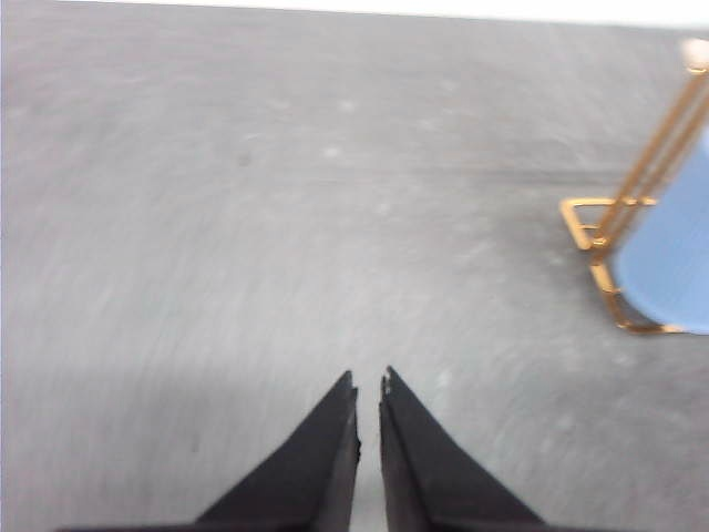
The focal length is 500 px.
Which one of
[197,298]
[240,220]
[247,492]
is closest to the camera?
[247,492]

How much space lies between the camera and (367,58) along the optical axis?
22.35 inches

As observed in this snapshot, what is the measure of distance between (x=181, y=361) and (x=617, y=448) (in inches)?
10.70

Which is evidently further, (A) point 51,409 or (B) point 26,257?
(B) point 26,257

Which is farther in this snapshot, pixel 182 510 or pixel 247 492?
pixel 182 510

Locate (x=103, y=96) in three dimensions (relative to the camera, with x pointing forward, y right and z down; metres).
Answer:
(0.487, -0.255, -0.162)

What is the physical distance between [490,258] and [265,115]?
25.7cm

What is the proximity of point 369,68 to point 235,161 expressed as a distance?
0.205 metres

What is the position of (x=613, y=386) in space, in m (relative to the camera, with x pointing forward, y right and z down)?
(0.330, 0.159, 0.079)

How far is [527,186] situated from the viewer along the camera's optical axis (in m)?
0.448

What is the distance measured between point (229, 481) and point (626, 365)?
10.31 inches

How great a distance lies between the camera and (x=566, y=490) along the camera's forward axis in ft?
0.935

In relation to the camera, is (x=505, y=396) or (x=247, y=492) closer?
(x=247, y=492)

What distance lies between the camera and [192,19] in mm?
595

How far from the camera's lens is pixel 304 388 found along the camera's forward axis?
31.2 centimetres

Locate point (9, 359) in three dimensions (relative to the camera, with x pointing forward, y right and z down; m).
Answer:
(0.311, -0.221, 0.058)

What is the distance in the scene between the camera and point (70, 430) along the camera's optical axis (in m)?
0.286

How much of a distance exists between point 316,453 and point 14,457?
0.899 ft

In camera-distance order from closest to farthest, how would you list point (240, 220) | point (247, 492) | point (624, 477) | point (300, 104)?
1. point (247, 492)
2. point (624, 477)
3. point (240, 220)
4. point (300, 104)

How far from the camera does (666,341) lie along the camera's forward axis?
354 mm

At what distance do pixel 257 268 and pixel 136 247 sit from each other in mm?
91

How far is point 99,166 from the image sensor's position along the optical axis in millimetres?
424

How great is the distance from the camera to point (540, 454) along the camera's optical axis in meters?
0.297
